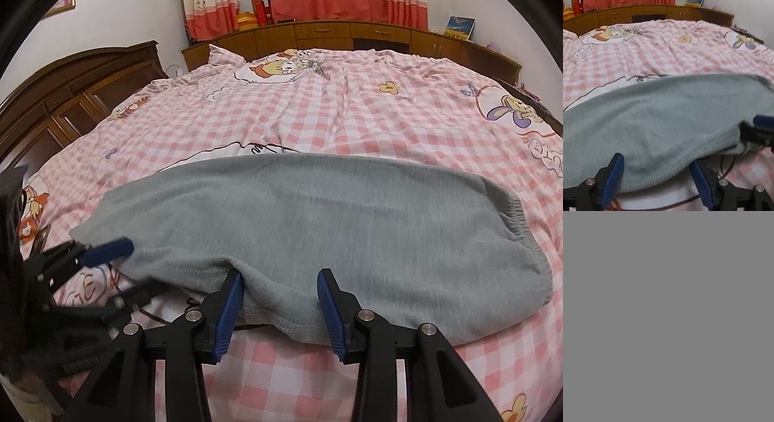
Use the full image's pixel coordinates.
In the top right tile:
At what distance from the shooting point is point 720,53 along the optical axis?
469 millimetres

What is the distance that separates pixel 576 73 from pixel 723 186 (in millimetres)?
389

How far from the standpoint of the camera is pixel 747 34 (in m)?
1.259

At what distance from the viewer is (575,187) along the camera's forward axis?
0.060 m

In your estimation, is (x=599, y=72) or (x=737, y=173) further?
(x=599, y=72)

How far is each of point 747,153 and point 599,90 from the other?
303 mm

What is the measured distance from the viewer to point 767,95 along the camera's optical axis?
260 mm

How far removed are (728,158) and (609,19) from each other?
7.224ft

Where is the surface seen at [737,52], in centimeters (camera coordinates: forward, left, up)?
(48.4, -30.1, 23.8)

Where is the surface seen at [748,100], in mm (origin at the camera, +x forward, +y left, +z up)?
(245, -171, 17)

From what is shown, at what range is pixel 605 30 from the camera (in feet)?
2.732

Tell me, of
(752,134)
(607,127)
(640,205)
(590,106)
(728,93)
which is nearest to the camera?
(640,205)

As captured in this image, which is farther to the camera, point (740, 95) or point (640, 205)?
point (740, 95)

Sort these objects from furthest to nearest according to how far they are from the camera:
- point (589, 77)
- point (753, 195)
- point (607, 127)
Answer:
point (589, 77) > point (607, 127) > point (753, 195)

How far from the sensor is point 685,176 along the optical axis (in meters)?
0.123

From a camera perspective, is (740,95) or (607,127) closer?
(607,127)

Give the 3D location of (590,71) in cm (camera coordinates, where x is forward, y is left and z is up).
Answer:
(30.4, 20.7, 10.0)

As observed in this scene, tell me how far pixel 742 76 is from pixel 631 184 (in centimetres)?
32.4

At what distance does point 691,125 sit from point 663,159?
73 millimetres

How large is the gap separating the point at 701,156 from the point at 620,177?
75 mm

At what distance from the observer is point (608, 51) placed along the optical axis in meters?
0.372

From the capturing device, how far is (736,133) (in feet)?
0.419

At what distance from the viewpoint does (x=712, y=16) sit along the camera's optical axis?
176.0 centimetres
